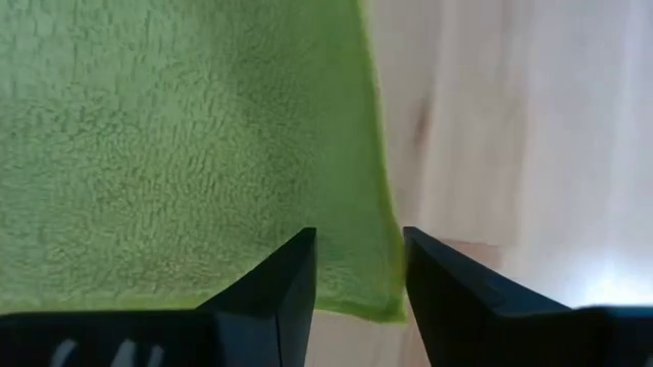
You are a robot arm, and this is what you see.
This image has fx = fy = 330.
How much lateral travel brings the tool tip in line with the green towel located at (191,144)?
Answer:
Looks like 6.0cm left.
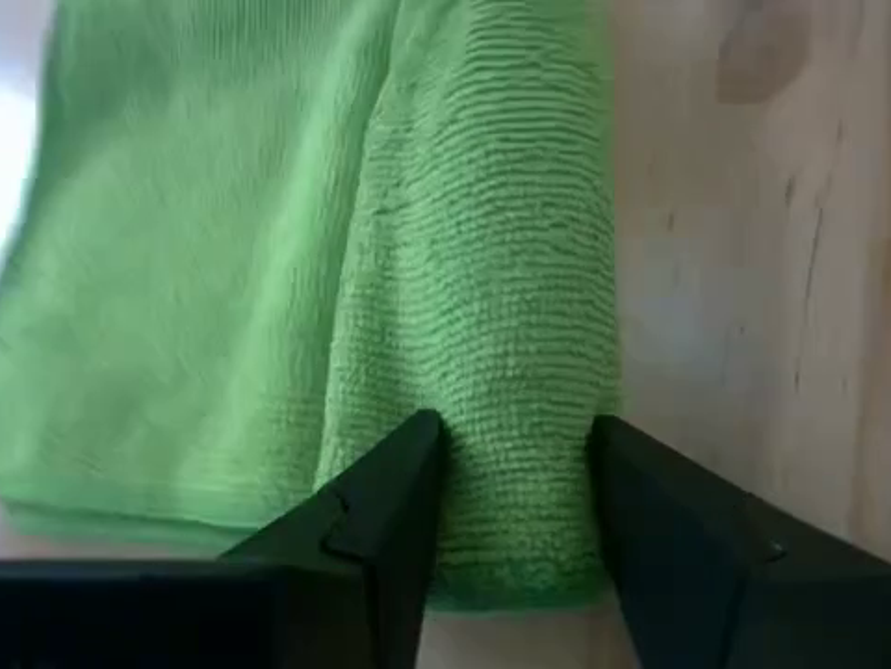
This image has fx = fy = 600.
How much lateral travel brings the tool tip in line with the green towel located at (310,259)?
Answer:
Looks like 4.3cm left.
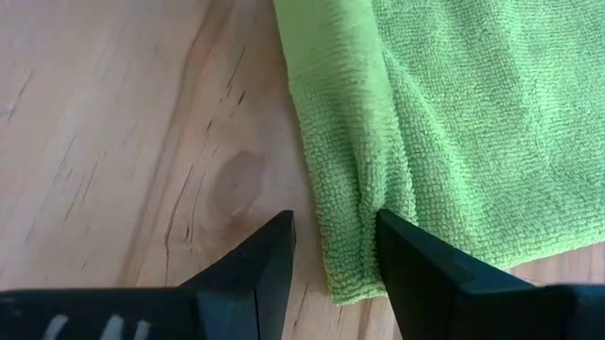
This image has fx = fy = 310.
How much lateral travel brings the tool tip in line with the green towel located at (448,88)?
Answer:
Looks like 4.7cm right.
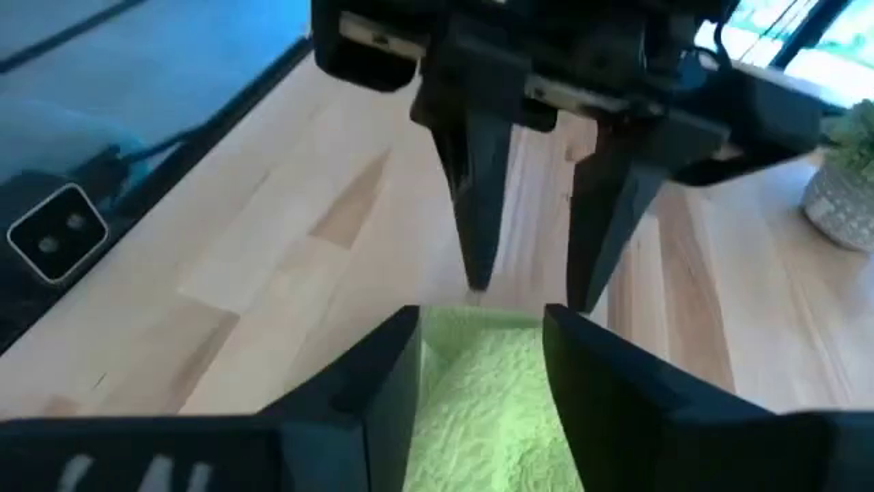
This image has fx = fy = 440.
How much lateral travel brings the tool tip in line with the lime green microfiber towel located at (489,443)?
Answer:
Looks like 1.3cm right.
